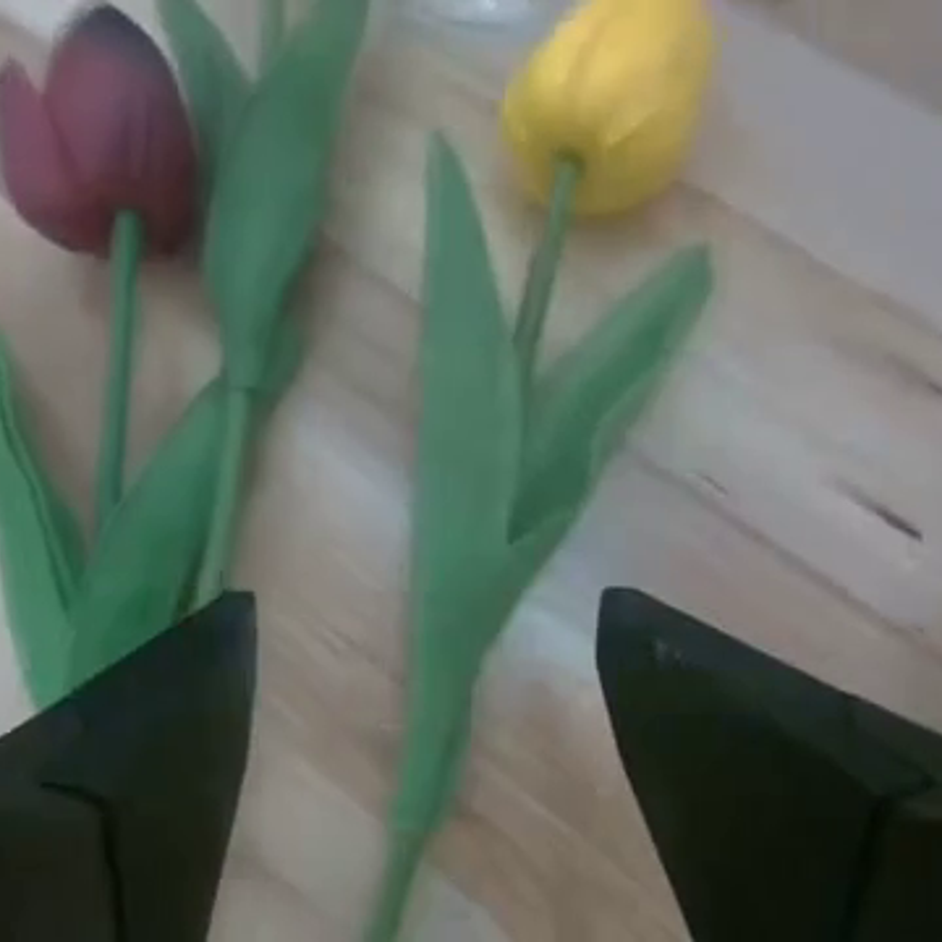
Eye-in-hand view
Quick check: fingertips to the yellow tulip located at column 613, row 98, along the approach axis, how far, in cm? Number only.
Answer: 6.0
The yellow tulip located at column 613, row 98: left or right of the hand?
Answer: right
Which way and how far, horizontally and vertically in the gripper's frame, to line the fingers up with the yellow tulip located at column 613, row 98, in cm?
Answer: 3.4 right / 6.5 up
